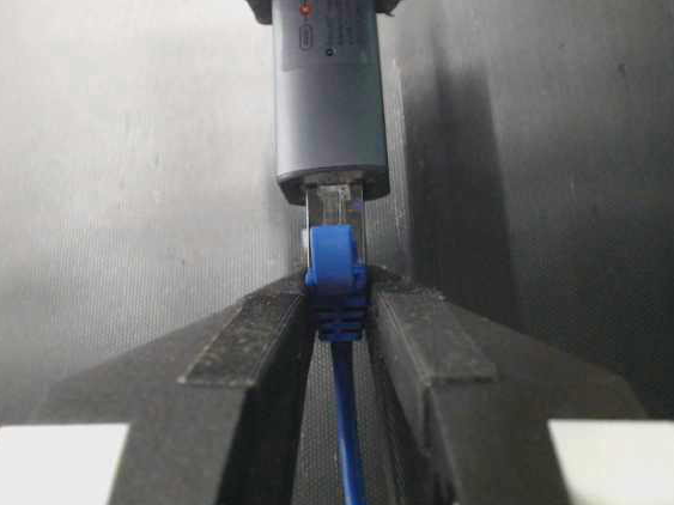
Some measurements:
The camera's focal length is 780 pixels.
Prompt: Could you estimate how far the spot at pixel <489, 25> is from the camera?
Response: 23.4 centimeters

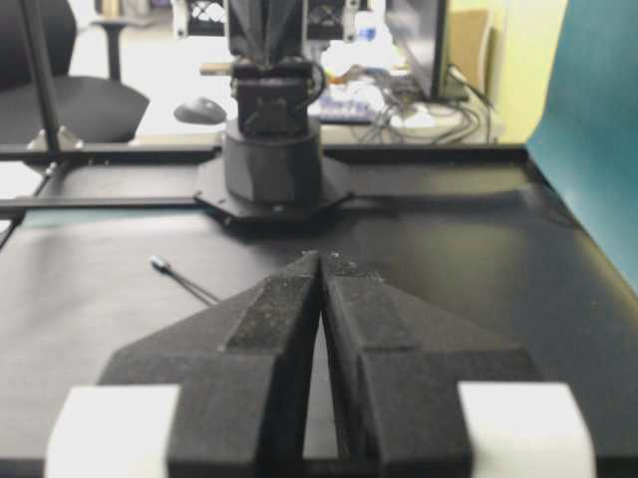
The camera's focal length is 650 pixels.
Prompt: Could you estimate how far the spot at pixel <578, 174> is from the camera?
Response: 59.0 centimeters

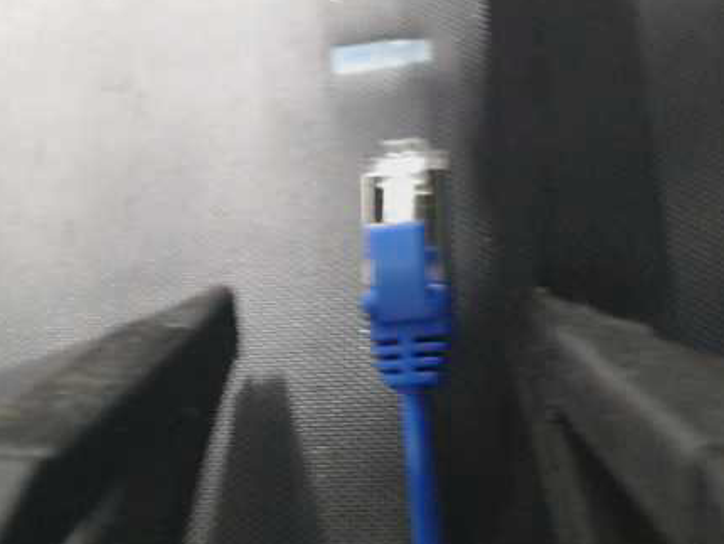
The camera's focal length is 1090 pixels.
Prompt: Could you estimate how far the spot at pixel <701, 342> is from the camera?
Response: 16.4 centimeters

